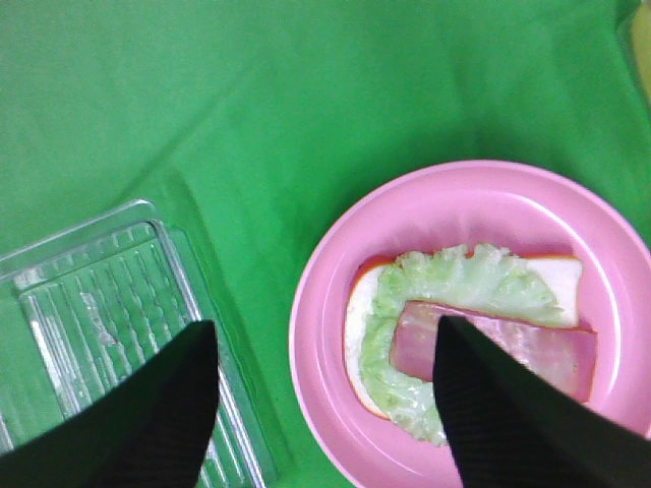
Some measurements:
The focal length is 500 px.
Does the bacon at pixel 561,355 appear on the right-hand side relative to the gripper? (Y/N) Y
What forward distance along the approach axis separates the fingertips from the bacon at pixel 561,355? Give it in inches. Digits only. 5.0
